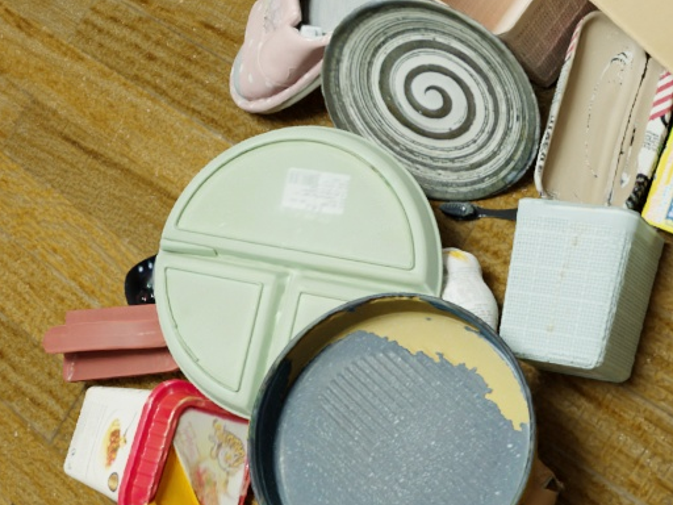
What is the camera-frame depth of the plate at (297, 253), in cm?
89.6
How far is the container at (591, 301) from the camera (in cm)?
86.0
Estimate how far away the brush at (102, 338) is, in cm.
102.0
